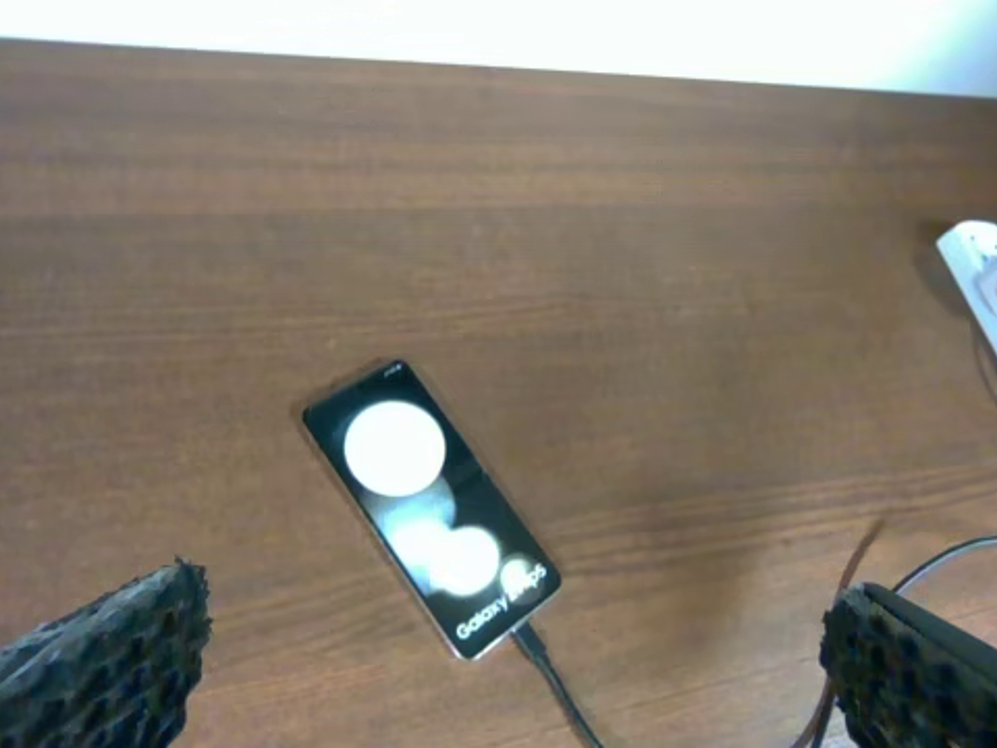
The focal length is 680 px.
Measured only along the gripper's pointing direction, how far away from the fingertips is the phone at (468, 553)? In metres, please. 0.219 metres
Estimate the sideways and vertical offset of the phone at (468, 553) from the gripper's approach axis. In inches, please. 1.3 inches left, 7.0 inches down
